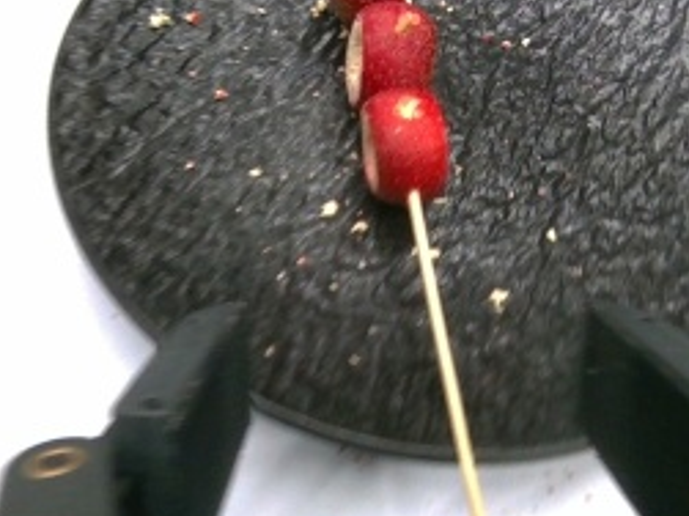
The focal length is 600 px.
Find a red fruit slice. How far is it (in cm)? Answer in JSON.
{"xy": [388, 61], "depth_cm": 16.2}
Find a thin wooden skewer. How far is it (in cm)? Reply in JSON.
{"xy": [459, 421], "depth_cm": 12.5}
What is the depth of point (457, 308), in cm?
15.1
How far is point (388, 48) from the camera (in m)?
0.16
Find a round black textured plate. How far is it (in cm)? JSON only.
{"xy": [624, 190], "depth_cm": 17.2}
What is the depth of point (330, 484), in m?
0.14
